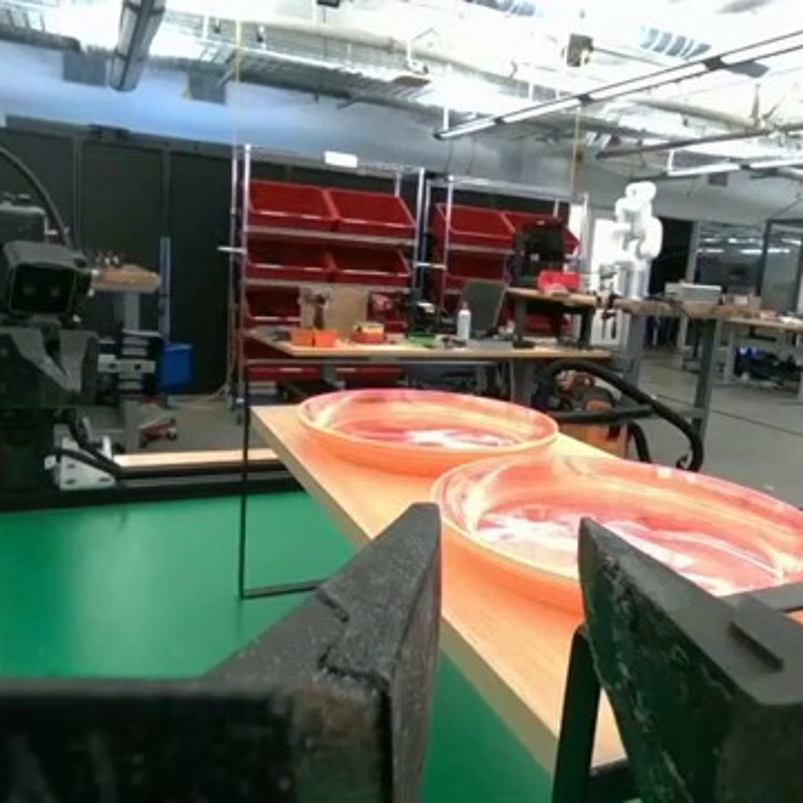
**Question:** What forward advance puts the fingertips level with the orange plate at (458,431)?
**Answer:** 34.9 centimeters more.

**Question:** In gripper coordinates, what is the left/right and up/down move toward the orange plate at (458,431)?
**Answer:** The gripper should go 0.7 centimeters right and 12.9 centimeters down.

